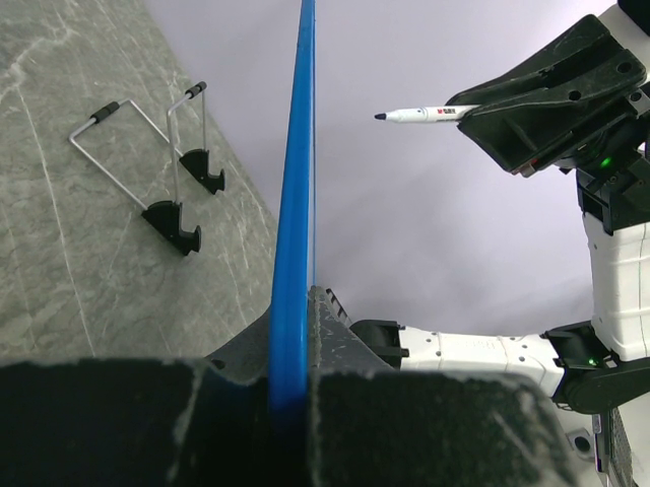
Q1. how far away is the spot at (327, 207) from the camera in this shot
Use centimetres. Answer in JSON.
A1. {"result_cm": 77.3}

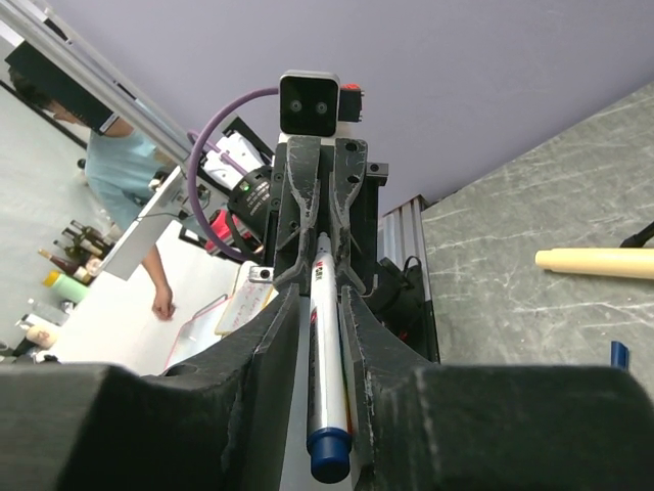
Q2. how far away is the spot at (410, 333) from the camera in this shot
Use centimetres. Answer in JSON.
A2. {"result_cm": 64.0}

